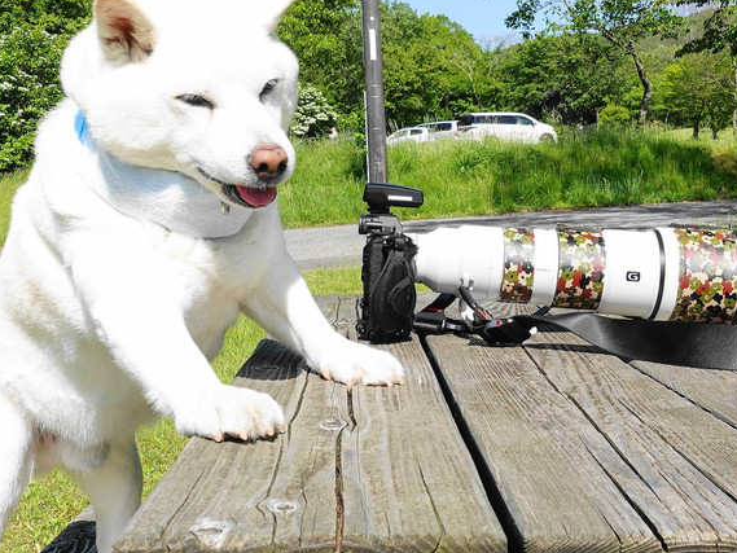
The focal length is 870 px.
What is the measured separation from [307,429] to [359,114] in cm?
3662

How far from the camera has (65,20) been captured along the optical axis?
111ft

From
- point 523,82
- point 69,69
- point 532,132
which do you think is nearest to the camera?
point 69,69

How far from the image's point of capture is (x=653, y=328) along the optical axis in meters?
1.75

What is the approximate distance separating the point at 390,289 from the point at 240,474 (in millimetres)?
859

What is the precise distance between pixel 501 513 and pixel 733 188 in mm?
14746

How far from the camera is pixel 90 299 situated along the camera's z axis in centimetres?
143

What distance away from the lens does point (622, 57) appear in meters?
38.9

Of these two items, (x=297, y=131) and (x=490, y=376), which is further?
(x=297, y=131)

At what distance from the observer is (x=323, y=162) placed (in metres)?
14.2

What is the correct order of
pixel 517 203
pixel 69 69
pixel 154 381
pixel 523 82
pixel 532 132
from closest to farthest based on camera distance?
pixel 154 381 → pixel 69 69 → pixel 517 203 → pixel 532 132 → pixel 523 82

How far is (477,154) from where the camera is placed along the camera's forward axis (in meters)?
14.2

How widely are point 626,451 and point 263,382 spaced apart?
0.75 metres

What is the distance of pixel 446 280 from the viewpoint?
195 cm

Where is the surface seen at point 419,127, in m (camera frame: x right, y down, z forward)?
(1.79, -5.21, 30.32)

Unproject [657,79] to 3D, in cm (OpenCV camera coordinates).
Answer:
(1719, -1172, 5063)

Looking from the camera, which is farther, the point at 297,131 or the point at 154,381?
the point at 297,131

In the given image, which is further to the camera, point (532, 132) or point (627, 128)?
point (532, 132)

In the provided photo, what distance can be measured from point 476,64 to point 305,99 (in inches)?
1146

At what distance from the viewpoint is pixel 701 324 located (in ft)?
5.62

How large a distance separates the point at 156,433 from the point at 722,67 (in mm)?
43685

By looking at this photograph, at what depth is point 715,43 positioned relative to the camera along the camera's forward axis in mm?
13525

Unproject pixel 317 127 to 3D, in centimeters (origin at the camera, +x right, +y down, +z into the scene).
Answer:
(-162, -487, 2859)
